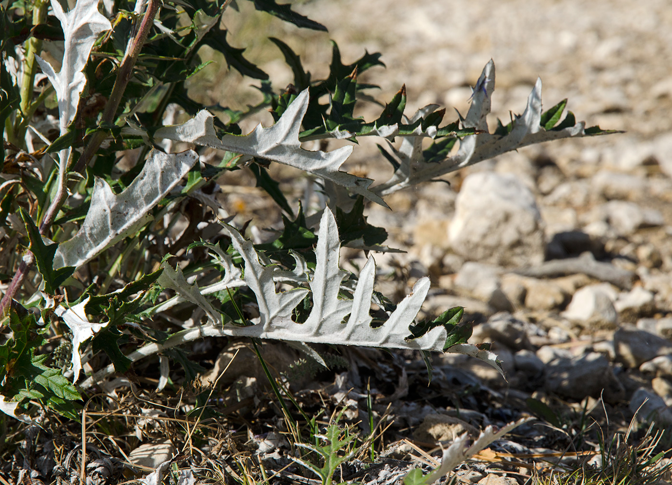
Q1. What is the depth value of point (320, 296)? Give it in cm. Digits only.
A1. 44.0

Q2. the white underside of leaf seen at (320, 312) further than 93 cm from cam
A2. no

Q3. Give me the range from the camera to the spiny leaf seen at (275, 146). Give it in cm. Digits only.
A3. 44.0

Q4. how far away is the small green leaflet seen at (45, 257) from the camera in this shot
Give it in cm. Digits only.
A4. 43.3

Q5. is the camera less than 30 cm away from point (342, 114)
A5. no

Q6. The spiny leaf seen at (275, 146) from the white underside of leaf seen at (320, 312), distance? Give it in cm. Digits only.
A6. 9.1

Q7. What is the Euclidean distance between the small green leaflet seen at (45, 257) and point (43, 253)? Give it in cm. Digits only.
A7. 0.3

